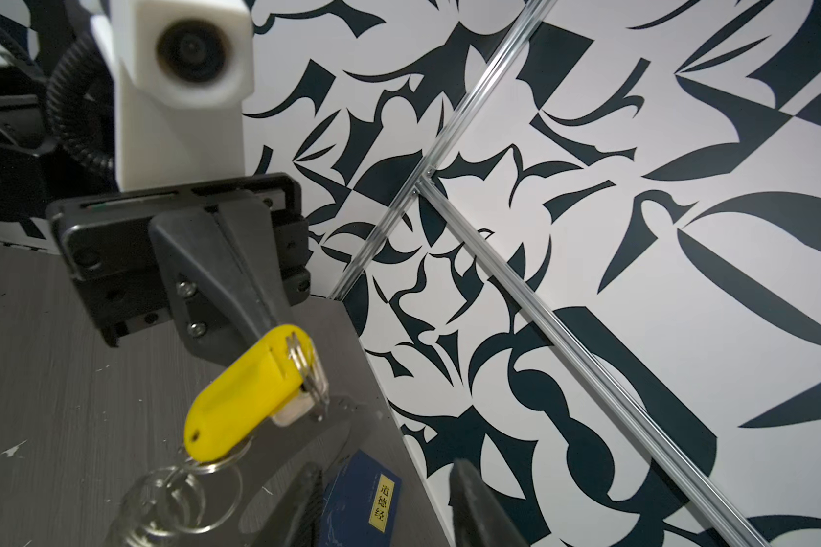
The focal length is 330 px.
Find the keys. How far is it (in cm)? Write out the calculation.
Pixel: (245, 393)
Edges: (184, 429), (317, 354)
Size in pixels = √((317 - 184)² + (429 - 354)²) = 153 px
Actual size ≈ 5.3 cm
Distance = focal length · actual size / size in pixels = 330 · 5.3 / 153 = 11.4 cm
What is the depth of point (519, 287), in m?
0.63
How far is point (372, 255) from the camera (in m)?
0.96
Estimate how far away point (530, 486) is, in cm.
59.0
